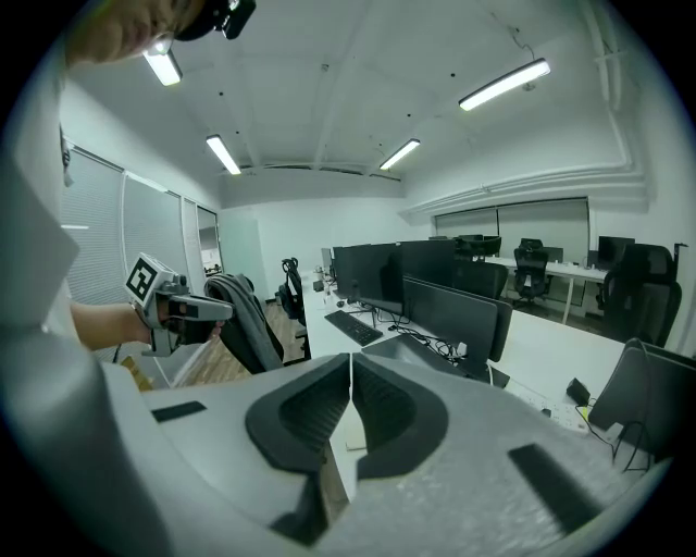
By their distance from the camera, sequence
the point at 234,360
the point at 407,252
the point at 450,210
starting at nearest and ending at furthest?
the point at 407,252, the point at 234,360, the point at 450,210

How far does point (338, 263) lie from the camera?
122.8 centimetres

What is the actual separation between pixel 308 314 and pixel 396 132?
3.718 metres

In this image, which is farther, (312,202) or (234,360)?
(312,202)

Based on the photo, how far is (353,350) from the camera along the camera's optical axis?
2.383 ft

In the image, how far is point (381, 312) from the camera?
1.099m

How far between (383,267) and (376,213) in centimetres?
414.6

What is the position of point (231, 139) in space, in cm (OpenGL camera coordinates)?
(-242.0, 273.1, -237.3)

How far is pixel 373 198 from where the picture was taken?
14.887 ft

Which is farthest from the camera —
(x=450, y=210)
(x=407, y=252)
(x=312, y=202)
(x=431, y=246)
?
(x=312, y=202)

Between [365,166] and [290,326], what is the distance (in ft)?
14.905

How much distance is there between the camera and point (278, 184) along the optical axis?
3.736 meters

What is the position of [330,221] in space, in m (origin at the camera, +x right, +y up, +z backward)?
(-0.489, 1.345, -4.201)

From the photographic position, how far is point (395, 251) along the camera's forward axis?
76.9 centimetres

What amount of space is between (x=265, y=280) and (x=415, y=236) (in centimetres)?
442.8

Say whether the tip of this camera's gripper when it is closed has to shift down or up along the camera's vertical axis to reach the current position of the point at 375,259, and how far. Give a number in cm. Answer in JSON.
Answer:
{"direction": "up", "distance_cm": 12.4}

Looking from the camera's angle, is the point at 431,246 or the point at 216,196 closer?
the point at 431,246

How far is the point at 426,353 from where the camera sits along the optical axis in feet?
1.965

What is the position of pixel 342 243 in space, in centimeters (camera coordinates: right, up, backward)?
(-17.5, 78.1, -433.5)

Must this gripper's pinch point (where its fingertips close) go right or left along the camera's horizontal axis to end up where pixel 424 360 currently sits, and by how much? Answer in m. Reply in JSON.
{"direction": "right", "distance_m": 0.305}

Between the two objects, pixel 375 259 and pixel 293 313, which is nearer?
pixel 375 259

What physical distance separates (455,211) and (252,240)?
4983 mm

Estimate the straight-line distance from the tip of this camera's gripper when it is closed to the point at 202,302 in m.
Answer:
0.235

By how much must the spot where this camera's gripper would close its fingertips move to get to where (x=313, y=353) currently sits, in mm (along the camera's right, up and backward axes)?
(-162, -341, -634)

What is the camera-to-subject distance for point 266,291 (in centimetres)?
381.2

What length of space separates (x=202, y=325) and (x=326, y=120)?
3.252 metres

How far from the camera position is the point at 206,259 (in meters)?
2.836
